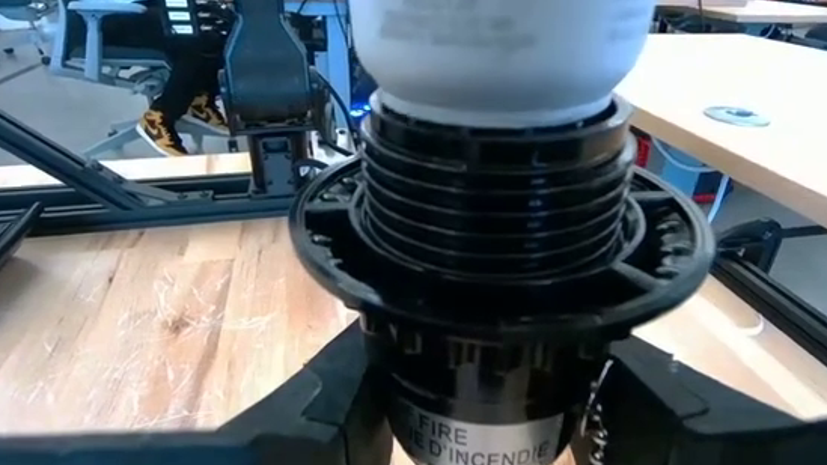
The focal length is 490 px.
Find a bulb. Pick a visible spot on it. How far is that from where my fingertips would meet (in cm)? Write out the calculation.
Where the fingertips would meet: at (477, 328), depth ≈ 10.9 cm
Bulb: at (499, 47), depth ≈ 5.7 cm
Forward = object depth − fingertip depth = 5.7 − 10.9 = -5.2 cm
Right of the fingertips ≈ -0.2 cm
Down from the fingertips ≈ -4.2 cm
Distance = √(forward² + right² + down²) = √((-5.2)² + (-0.2)² + (-4.2)²) = 6.7 cm
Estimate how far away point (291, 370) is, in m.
0.30
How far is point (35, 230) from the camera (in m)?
0.40
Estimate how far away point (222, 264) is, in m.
0.39
